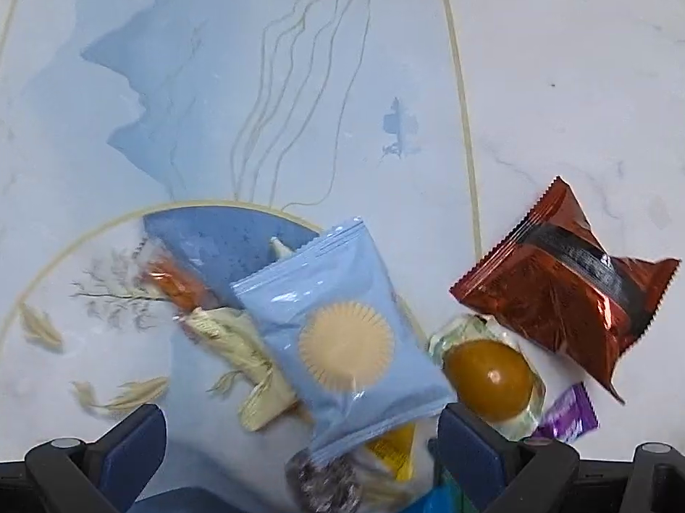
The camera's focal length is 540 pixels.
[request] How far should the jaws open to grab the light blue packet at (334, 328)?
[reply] Looks like 2.0 inches.
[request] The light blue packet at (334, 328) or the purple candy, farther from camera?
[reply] The purple candy is further away.
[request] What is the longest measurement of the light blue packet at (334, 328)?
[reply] Roughly 3.2 inches.
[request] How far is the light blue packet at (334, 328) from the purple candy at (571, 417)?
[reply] About 6.0 inches apart.
